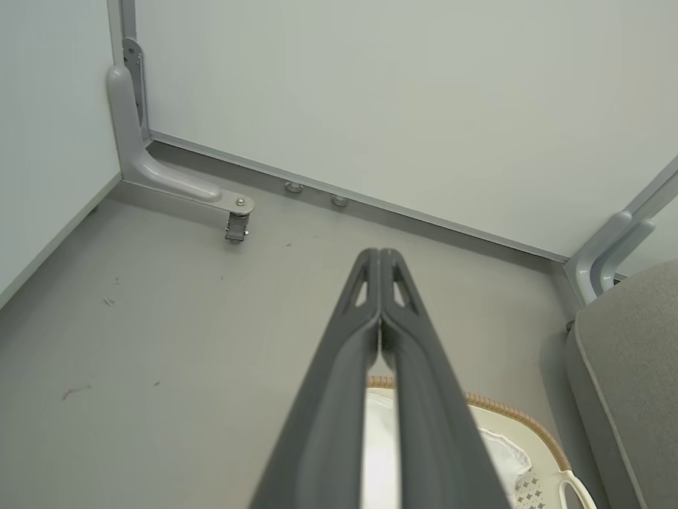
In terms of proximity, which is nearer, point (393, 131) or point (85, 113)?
point (85, 113)

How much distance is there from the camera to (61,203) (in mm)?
504

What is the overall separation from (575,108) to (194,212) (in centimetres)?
73.9

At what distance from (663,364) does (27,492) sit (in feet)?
2.605

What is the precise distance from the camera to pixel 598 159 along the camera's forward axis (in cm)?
65.5

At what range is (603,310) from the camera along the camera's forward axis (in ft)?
1.835

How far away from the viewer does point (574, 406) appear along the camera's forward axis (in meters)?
0.633

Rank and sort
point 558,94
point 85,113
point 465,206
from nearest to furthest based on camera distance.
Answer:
point 85,113 → point 558,94 → point 465,206

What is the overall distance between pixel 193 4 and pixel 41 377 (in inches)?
23.07

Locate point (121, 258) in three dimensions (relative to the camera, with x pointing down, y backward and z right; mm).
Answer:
(8, -630, -365)

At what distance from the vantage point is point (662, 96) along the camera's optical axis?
56.3 cm

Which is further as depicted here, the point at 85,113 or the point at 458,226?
the point at 458,226

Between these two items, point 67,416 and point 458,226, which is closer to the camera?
point 67,416

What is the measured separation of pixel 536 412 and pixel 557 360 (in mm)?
152

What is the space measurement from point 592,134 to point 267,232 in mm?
652

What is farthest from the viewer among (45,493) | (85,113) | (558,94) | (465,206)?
(465,206)

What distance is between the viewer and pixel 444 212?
0.783 meters

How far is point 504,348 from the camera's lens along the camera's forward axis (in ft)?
2.275

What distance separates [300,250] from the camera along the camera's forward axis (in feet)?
2.446

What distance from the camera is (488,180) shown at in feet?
2.361

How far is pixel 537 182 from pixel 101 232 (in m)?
0.829

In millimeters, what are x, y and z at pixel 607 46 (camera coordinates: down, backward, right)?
(-335, -532, 428)

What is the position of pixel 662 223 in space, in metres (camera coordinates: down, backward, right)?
(-0.072, -0.727, 0.721)
